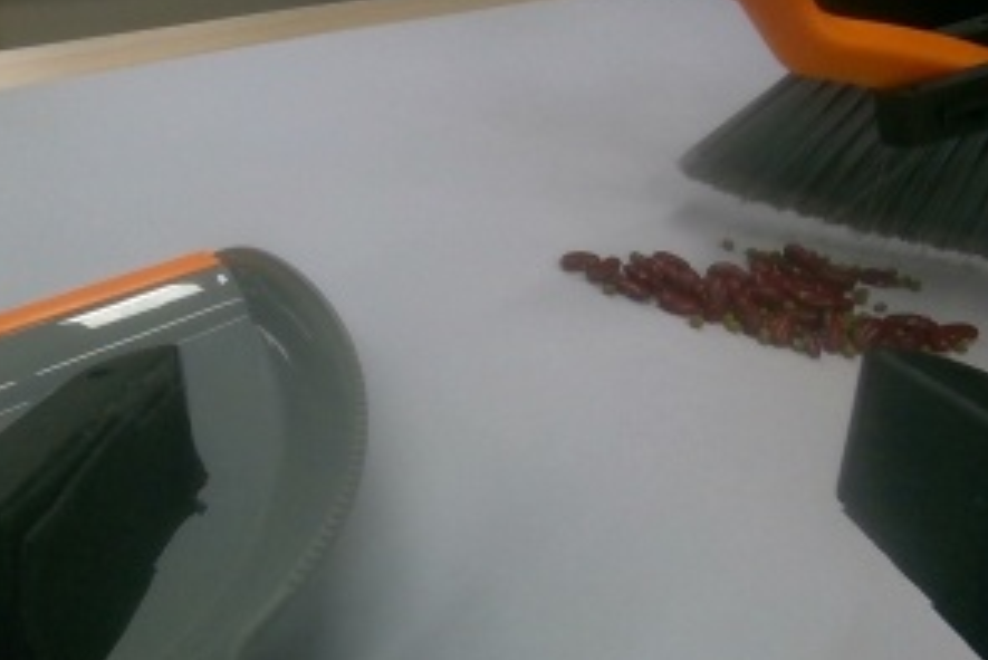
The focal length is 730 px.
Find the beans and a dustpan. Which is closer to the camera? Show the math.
Beans: pixel (775, 283), depth ≈ 28.3 cm
Dustpan: pixel (239, 343), depth ≈ 22.3 cm
Depths: 22.3 < 28.3
Closer to the camera: dustpan
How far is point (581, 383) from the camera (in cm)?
23.0
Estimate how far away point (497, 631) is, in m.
0.165
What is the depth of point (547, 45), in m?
0.467
